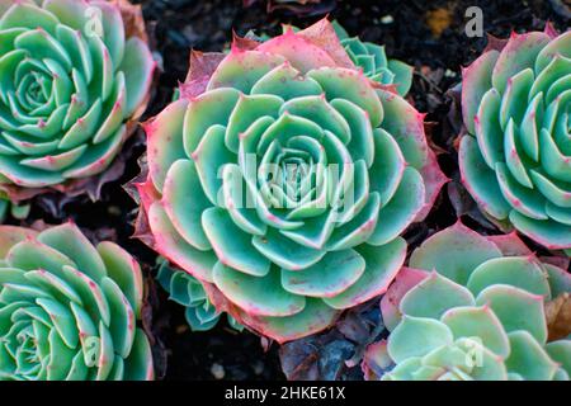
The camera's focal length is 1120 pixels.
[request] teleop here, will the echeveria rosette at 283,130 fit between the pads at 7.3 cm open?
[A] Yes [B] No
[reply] B
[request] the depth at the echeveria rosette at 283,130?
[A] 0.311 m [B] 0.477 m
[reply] B
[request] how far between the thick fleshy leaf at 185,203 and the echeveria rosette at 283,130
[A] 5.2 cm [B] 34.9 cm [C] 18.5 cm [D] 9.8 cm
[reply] A
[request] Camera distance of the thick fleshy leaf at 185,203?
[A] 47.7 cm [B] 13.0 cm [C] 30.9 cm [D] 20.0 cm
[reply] A
